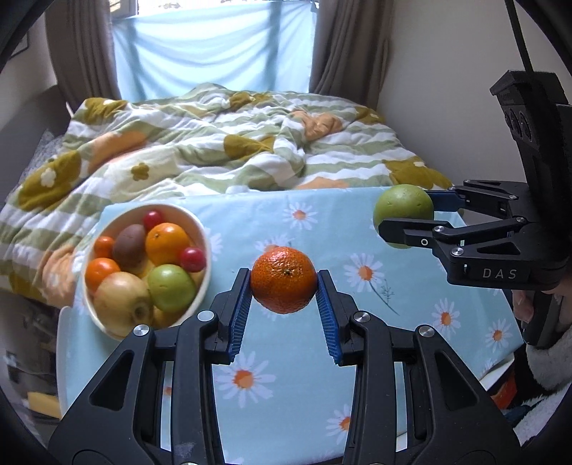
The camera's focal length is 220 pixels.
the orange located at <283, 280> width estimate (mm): 35
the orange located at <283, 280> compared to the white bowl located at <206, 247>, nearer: orange
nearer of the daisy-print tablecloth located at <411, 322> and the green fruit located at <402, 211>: green fruit
